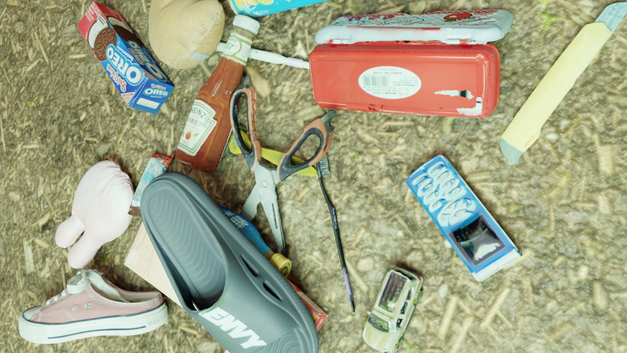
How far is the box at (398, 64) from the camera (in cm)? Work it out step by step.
Edges: (309, 63), (500, 63)
True size across the view ≈ 20.9 cm
Size in pixels = 500 - 309 = 191 px
Focal length ≈ 530 px
Depth = focal length * true size / size in pixels = 530 * 20.9 / 191 = 58.0 cm
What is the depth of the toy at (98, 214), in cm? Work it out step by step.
Edges: (120, 165), (71, 267)
True size across the view ≈ 16.8 cm
Size in pixels = sqrt((120 - 71)^2 + (267 - 165)^2) = 113 px
Depth = focal length * true size / size in pixels = 530 * 16.8 / 113 = 78.8 cm
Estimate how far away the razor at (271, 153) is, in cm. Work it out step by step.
Edges: (227, 143), (316, 170)
True size across the view ≈ 11.6 cm
Size in pixels = sqrt((316 - 227)^2 + (170 - 143)^2) = 93 px
Depth = focal length * true size / size in pixels = 530 * 11.6 / 93 = 66.1 cm
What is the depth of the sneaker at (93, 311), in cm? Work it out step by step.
Edges: (18, 319), (165, 304)
True size across the view ≈ 20.4 cm
Size in pixels = sqrt((165 - 18)^2 + (319 - 304)^2) = 148 px
Depth = focal length * true size / size in pixels = 530 * 20.4 / 148 = 73.1 cm
